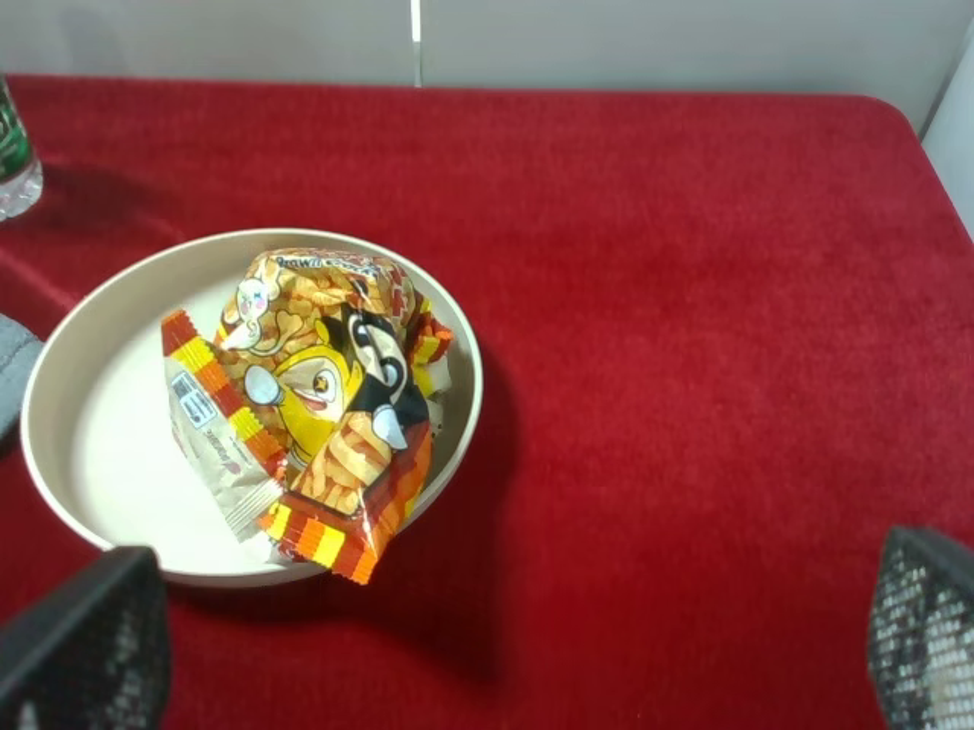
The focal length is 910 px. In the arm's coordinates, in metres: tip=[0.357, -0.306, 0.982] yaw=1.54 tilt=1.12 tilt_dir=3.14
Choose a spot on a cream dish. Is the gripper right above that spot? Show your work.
Cream dish: at (90, 441)
Where the gripper would land: below the image
Gap right in the image: about -0.206 m
Gap up in the image: about 0.211 m
Image right, in the arm's axes = (cos(yaw), sin(yaw)) = (cos(1.54), sin(1.54)) = (0.031, 1.000)
Image up, in the arm's axes = (-sin(yaw), cos(yaw)) = (-1.000, 0.031)
Move = gap right * image right + gap up * image up = -0.206 * (0.031, 1.000) + 0.211 * (-1.000, 0.031) = (-0.217, -0.199) m
Goal = tip + move = (0.357, -0.306) + (-0.217, -0.199) = (0.140, -0.505) m
Length of the move = sqrt((-0.217)^2 + (-0.199)^2) = 0.294 m
Lined up (within 0.02 m)? 0.294 >= 0.02, so no
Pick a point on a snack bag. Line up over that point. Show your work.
Snack bag: at (314, 403)
Where the gripper would land: below the image
Gap right in the image: about -0.094 m
Gap up in the image: about 0.209 m
Image right, in the arm's axes = (cos(yaw), sin(yaw)) = (cos(1.54), sin(1.54)) = (0.031, 1.000)
Image up, in the arm's axes = (-sin(yaw), cos(yaw)) = (-1.000, 0.031)
Move = gap right * image right + gap up * image up = -0.094 * (0.031, 1.000) + 0.209 * (-1.000, 0.031) = (-0.212, -0.088) m
Goal = tip + move = (0.357, -0.306) + (-0.212, -0.088) = (0.145, -0.394) m
Length of the move = sqrt((-0.212)^2 + (-0.088)^2) = 0.230 m
Lined up before moving (within 0.02 m)? 0.230 >= 0.02, so no
